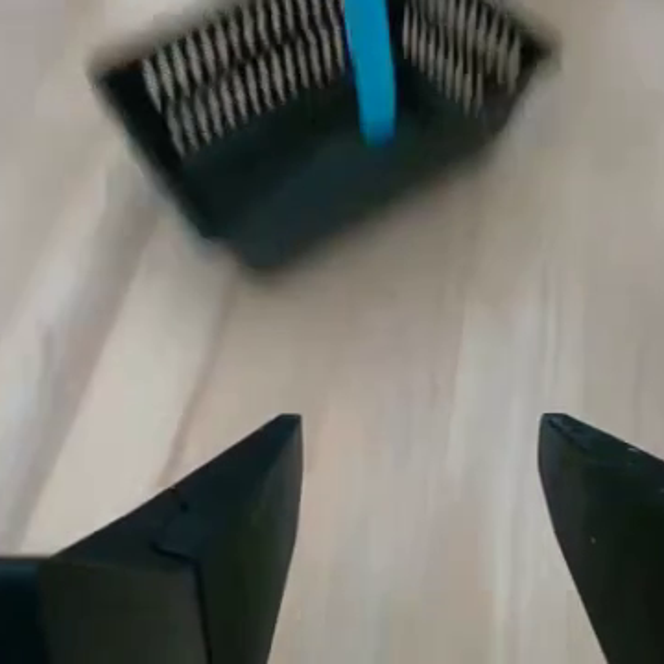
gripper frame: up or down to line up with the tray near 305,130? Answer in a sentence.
It's up.

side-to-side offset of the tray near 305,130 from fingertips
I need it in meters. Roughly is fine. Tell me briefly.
Looks like 0.04 m left.

